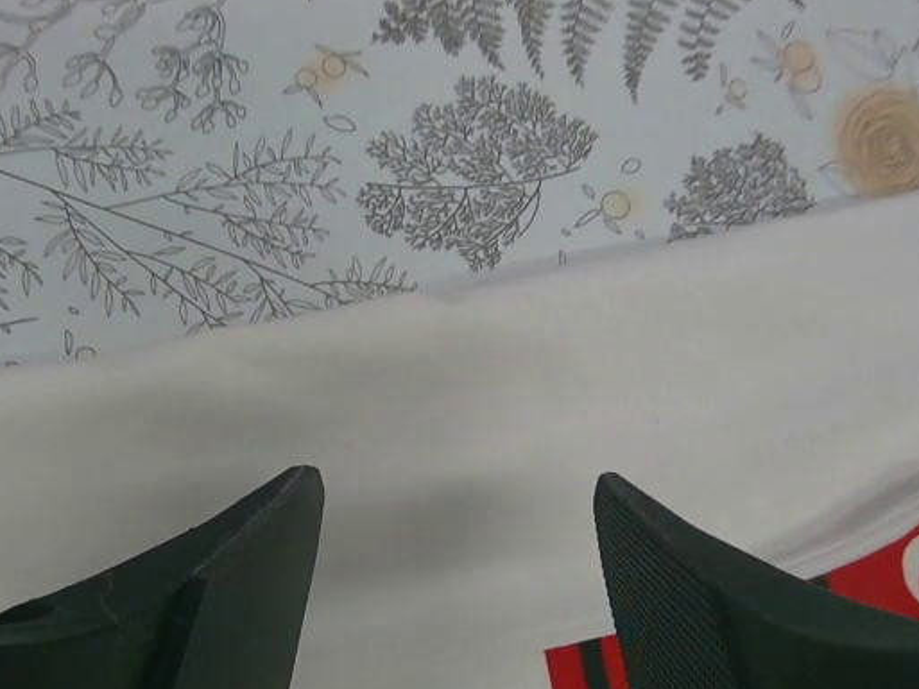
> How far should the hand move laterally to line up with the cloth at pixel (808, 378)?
right 11 centimetres
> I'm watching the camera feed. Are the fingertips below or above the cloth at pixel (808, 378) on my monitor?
below
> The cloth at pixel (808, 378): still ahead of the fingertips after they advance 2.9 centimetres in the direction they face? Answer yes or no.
yes
